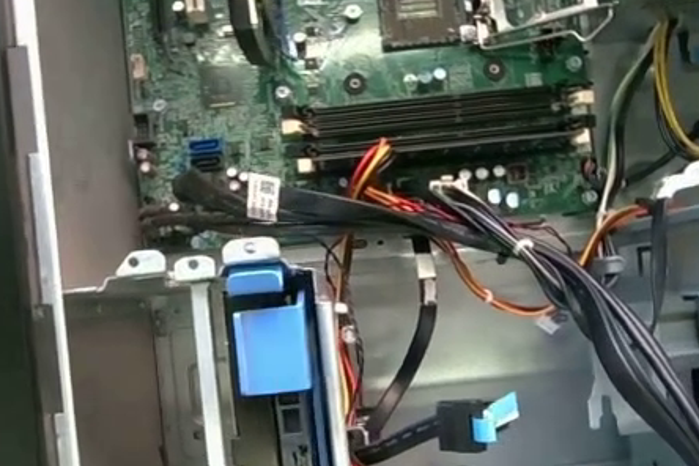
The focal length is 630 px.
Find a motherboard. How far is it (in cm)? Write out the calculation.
Location: (299, 30)
Endpoints: (128, 56), (584, 56)
Apparent size = 584 - 128 = 456 px
True size: about 24.3 cm
Distance from the camera = focal length * true size / apparent size = 630 * 24.3 / 456 = 33.6 cm
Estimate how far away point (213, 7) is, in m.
0.33
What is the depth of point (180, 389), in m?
0.34
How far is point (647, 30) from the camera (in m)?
0.33
